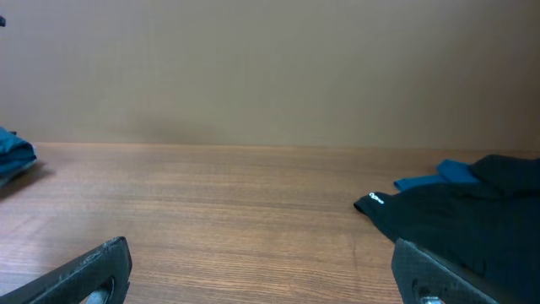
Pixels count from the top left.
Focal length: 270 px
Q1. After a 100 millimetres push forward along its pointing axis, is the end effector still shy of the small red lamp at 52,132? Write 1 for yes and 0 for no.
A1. This photo doesn't show any small red lamp.

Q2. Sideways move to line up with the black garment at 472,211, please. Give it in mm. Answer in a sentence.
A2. I'd say 289 millimetres right.

